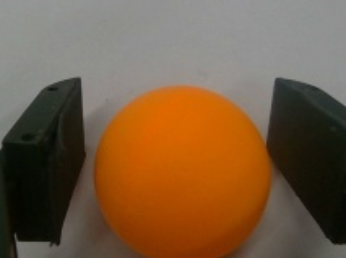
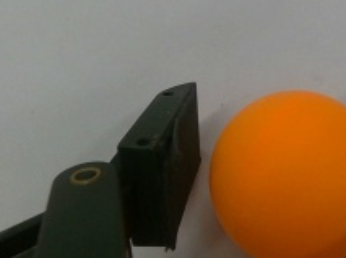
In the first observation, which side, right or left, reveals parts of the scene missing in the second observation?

right

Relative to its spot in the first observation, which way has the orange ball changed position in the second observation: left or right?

right

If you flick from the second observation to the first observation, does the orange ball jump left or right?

left

